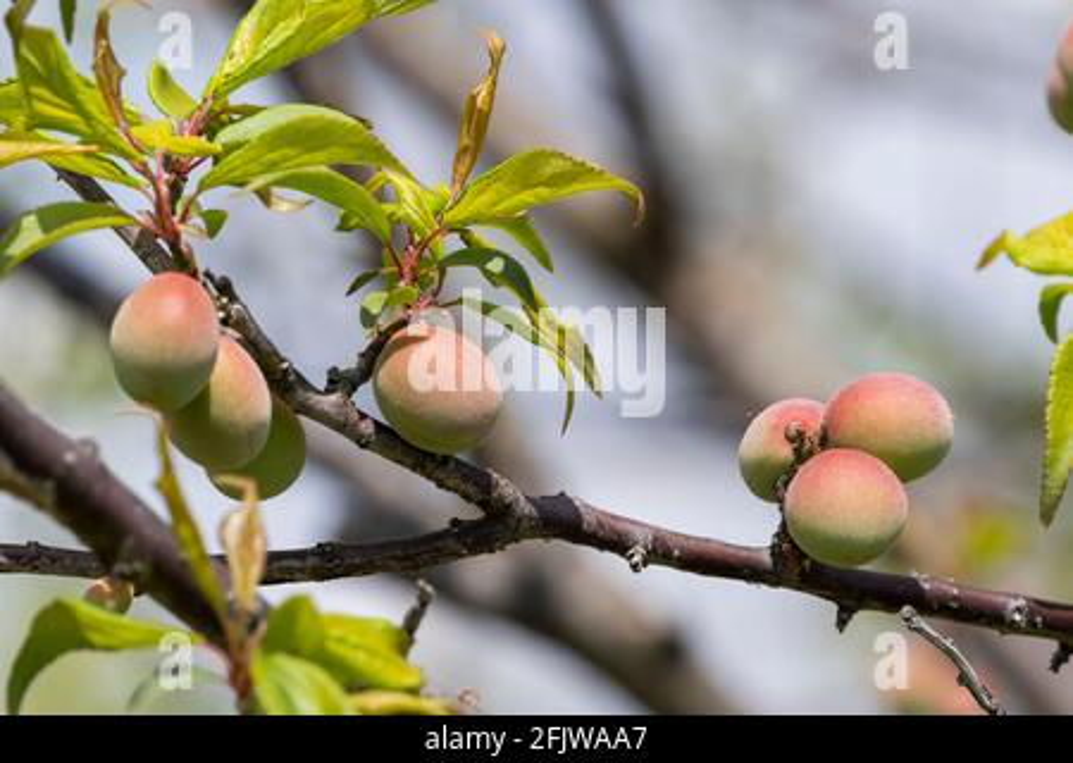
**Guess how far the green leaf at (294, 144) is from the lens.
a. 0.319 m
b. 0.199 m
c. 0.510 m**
c

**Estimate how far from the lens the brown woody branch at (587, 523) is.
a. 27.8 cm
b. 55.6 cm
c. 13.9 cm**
b

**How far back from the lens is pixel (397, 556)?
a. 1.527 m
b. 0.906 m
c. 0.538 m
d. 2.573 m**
c

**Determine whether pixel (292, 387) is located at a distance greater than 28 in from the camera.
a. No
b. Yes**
a

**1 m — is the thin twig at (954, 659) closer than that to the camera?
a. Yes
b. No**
a

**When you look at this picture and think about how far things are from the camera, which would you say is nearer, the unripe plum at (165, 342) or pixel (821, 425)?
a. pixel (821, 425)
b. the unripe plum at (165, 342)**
b

